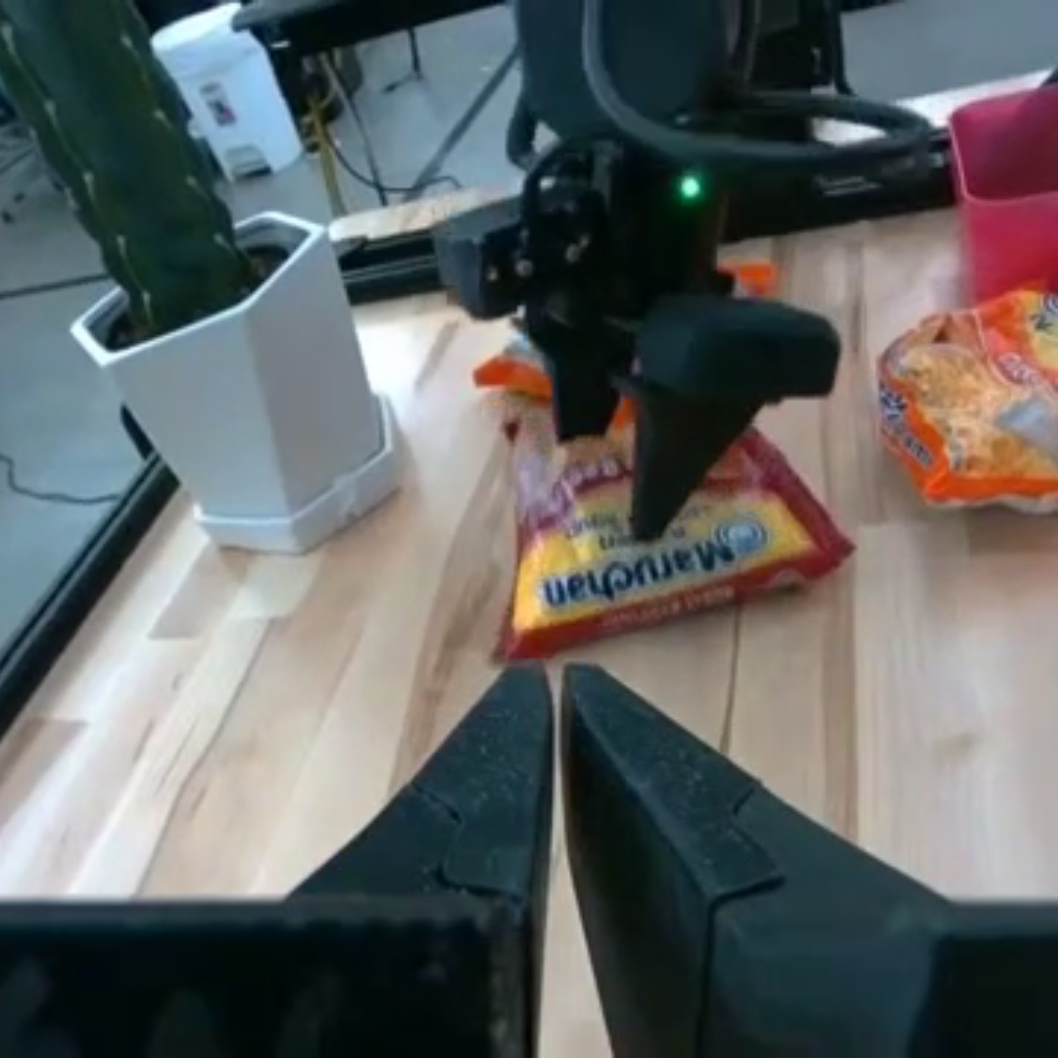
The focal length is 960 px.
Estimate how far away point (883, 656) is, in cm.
35.4
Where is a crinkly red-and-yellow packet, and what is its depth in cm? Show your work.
Location: (747, 542)
Edge pixels: (518, 529), (844, 537)
Size in the image = √((844 - 518)² + (537 - 529)²) = 326 px
True size ≈ 13.7 cm
Depth = focal length × true size / size in the image = 960 × 13.7 / 326 = 40.3 cm
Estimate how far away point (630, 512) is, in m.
0.41
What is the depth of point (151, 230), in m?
0.44
